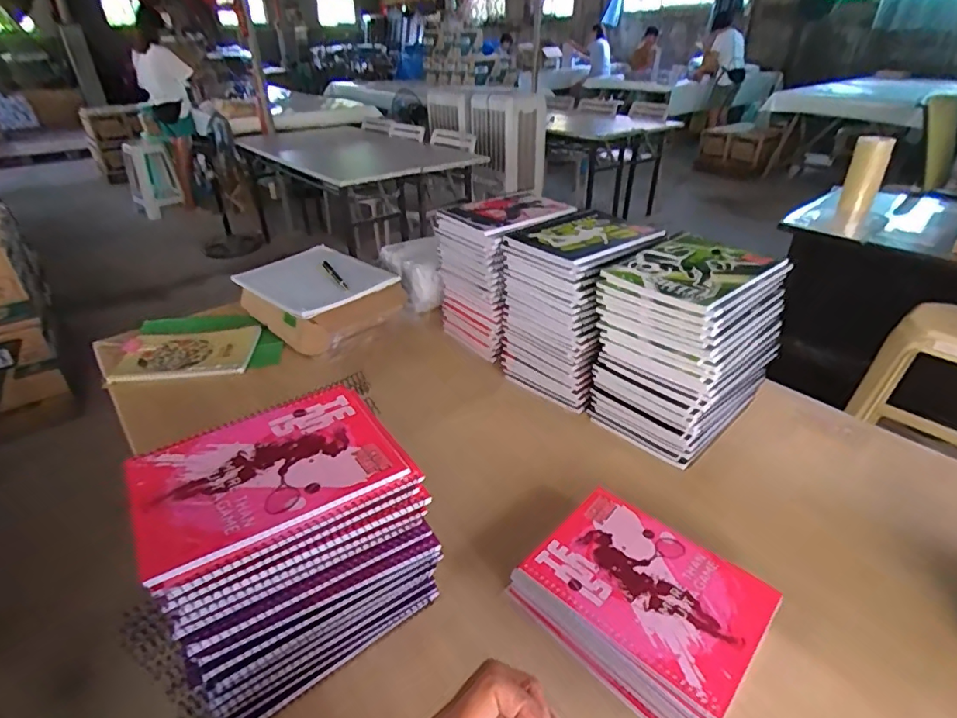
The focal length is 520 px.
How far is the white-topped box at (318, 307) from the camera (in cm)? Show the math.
Edges: (261, 323), (397, 275)
True size ≈ 28.7 cm
Apparent size = √((397 − 261)² + (323 − 275)²) = 144 px
Depth = focal length × true size / apparent size = 520 × 28.7 / 144 = 103.6 cm
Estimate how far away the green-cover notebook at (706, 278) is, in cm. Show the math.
Edges: (600, 278), (789, 264)
True size ≈ 24.3 cm
Apparent size = √((789 − 600)² + (278 − 264)²) = 190 px
Depth = focal length × true size / apparent size = 520 × 24.3 / 190 = 66.5 cm
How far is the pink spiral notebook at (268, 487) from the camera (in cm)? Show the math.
Edges: (135, 552), (390, 435)
True size ≈ 24.0 cm
Apparent size = √((390 − 135)² + (552 − 435)²) = 281 px
Depth = focal length × true size / apparent size = 520 × 24.0 / 281 = 44.4 cm
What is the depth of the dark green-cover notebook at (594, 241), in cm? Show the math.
Edges: (505, 237), (664, 237)
True size ≈ 24.0 cm
Apparent size = 664 − 505 = 159 px
Depth = focal length × true size / apparent size = 520 × 24.0 / 159 = 78.5 cm
